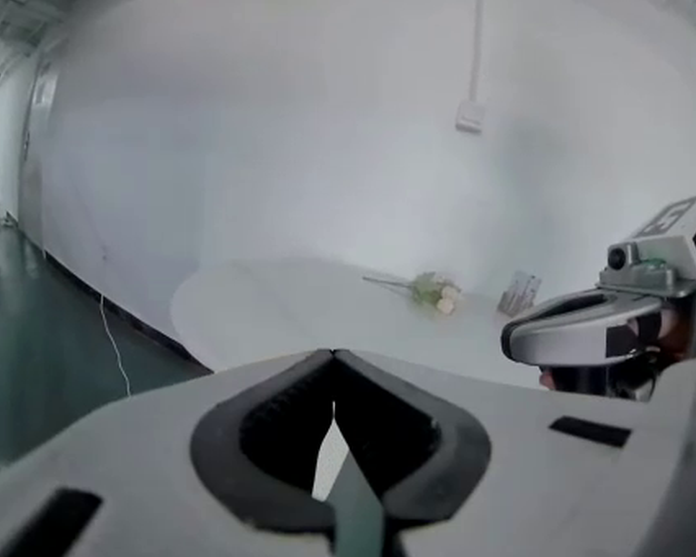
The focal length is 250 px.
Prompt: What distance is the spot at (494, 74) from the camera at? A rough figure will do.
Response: about 61cm

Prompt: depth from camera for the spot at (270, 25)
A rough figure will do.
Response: about 63cm

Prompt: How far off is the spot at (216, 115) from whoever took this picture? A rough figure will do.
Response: about 78cm

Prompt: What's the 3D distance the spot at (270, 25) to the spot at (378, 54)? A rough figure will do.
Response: about 48cm

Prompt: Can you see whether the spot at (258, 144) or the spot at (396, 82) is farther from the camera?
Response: the spot at (258, 144)

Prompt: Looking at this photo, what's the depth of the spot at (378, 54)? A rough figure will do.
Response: about 64cm

